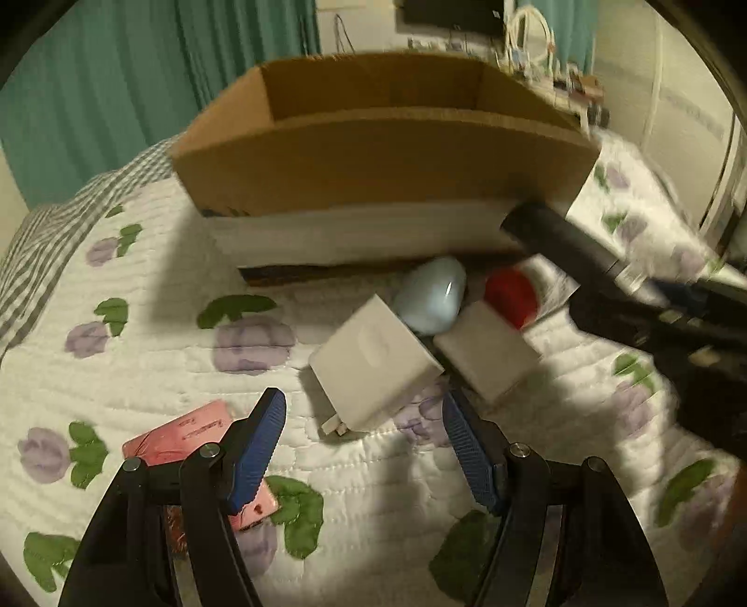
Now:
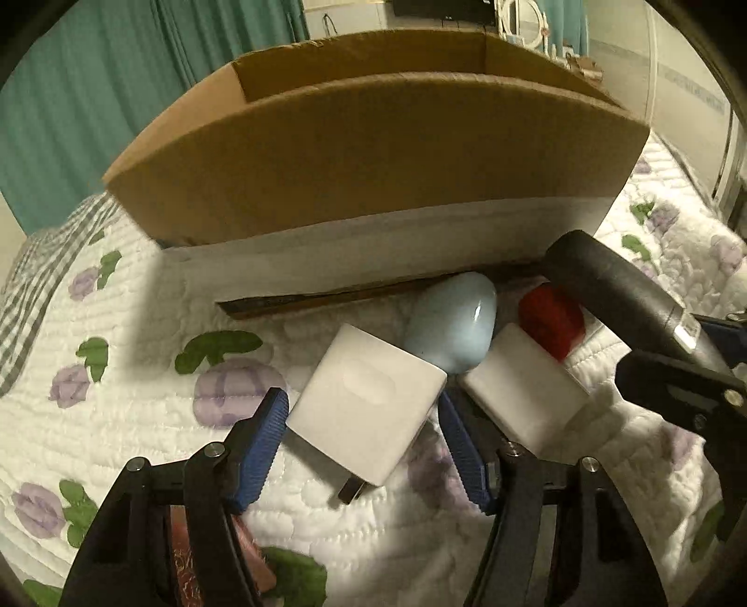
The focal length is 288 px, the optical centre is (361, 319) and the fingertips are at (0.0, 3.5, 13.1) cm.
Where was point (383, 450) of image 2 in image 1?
[376, 401]
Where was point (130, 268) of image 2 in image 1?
[152, 240]
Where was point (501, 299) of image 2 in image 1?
[471, 280]
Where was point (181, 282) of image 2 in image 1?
[202, 254]
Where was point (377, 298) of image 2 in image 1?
[372, 273]
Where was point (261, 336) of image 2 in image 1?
[274, 299]
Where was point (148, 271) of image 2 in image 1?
[169, 243]
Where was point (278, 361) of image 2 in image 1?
[289, 319]
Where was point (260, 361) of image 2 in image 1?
[274, 318]
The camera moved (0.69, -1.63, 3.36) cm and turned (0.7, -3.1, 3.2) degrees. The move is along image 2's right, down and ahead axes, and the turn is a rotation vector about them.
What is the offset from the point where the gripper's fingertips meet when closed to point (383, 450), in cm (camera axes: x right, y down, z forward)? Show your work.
Same point in image 1: (376, 401)
Lens distortion: too large to triangulate
Depth by eye ≈ 9.6 cm
Right of the camera ≈ 0.8 cm
Down from the camera ≈ 4.7 cm
Offset = (right, down, depth) − fingertips = (0.8, 4.7, 9.6) − (0.0, 3.5, 13.1) = (0.8, 1.2, -3.5) cm
Between the fingers? maybe
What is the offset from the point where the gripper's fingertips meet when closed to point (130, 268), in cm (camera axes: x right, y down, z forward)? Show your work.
Same point in image 1: (152, 240)
Lens distortion: too large to triangulate
Depth by eye ≈ 16.9 cm
Right of the camera ≈ -18.1 cm
Down from the camera ≈ -4.0 cm
Offset = (right, down, depth) − fingertips = (-18.1, -4.0, 16.9) − (0.0, 3.5, 13.1) = (-18.1, -7.5, 3.8) cm
Between the fingers? no
